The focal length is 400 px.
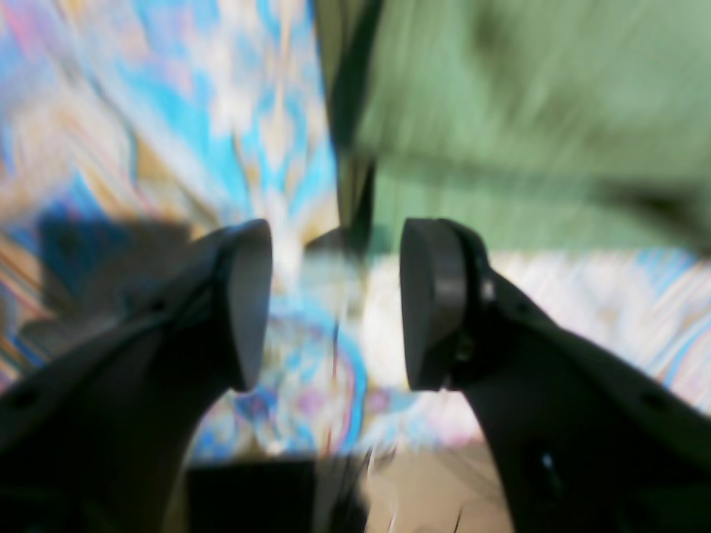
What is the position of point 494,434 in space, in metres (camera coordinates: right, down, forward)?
(0.031, 0.037, 0.089)

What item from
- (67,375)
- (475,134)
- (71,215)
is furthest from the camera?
(475,134)

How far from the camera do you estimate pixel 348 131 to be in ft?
0.47

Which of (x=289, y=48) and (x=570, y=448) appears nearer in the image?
(x=570, y=448)

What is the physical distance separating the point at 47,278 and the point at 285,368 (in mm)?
84

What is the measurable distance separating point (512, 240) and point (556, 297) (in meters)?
0.04

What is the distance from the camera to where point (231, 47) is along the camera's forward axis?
130 millimetres

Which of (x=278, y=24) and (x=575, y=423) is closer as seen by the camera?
(x=575, y=423)

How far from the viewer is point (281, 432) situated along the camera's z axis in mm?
157

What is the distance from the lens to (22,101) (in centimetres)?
12.0

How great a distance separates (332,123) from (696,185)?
17.6 centimetres

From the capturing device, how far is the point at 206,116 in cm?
13.2

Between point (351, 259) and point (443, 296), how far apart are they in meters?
0.07

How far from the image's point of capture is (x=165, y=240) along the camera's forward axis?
135mm

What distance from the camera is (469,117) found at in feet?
0.51

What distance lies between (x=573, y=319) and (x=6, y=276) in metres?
0.22

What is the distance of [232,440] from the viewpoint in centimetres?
15.3

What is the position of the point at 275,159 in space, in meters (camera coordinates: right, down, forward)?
(-0.028, -0.037, 0.139)

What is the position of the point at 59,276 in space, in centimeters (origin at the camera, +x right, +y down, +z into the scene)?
(-9.6, 0.3, 12.9)

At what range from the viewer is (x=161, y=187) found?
0.13m

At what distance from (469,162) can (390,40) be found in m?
0.05

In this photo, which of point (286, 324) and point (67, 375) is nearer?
point (67, 375)

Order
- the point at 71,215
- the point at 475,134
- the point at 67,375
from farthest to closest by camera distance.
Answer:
1. the point at 475,134
2. the point at 71,215
3. the point at 67,375
